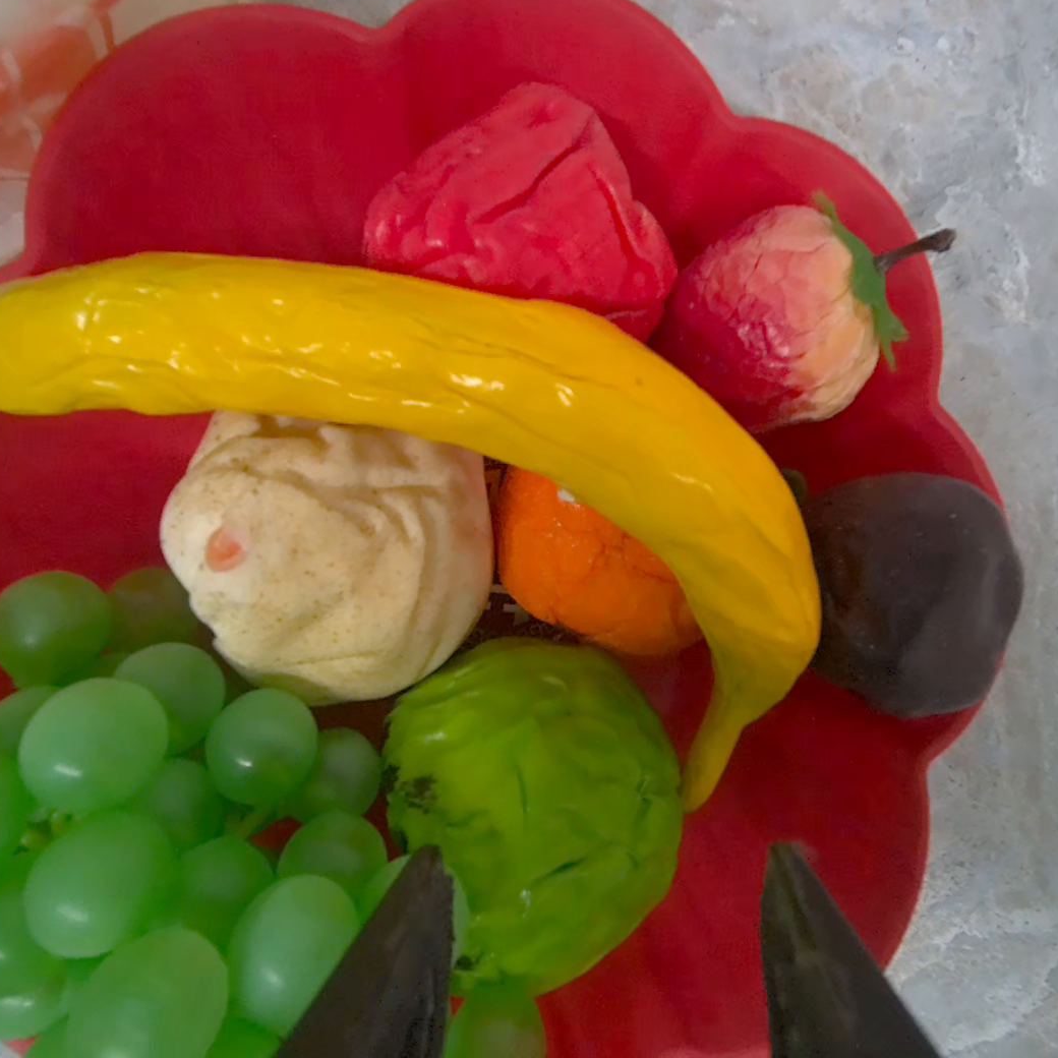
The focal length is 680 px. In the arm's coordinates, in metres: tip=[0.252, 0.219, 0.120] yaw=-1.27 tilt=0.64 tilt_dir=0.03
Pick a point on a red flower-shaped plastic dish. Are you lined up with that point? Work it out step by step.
Red flower-shaped plastic dish: pixel (252, 111)
Spot straight below the gripper: (570, 792)
Error right in the picture: about -0.074 m
Error up in the picture: about 0.139 m
Picture right, in the arm's axes = (cos(yaw), sin(yaw)) = (cos(-1.27), sin(-1.27)) = (0.296, -0.955)
Picture up, in the arm's axes = (-sin(yaw), cos(yaw)) = (0.955, 0.296)
Move = error right * picture right + error up * picture up = -0.074 * (0.296, -0.955) + 0.139 * (0.955, 0.296) = (0.111, 0.112) m
Target = tip + move = (0.252, 0.219) + (0.111, 0.112) = (0.363, 0.331) m
Length of the move = sqrt(0.111^2 + 0.112^2) = 0.158 m
Lined up (within 0.02 m)? 0.158 >= 0.02, so no
